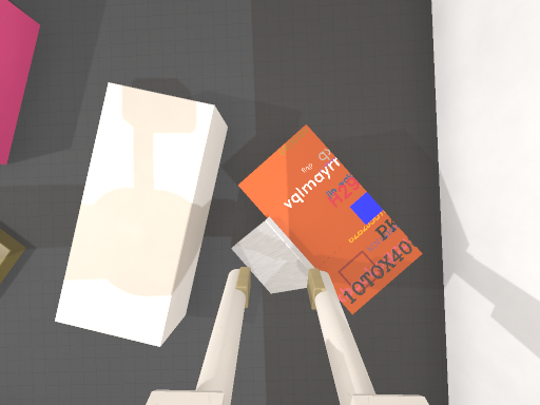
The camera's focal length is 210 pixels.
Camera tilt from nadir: 1°
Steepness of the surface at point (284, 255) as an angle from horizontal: 51°
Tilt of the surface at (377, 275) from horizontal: 0°
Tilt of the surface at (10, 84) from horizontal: 90°
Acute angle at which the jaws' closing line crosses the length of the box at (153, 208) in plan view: 79°
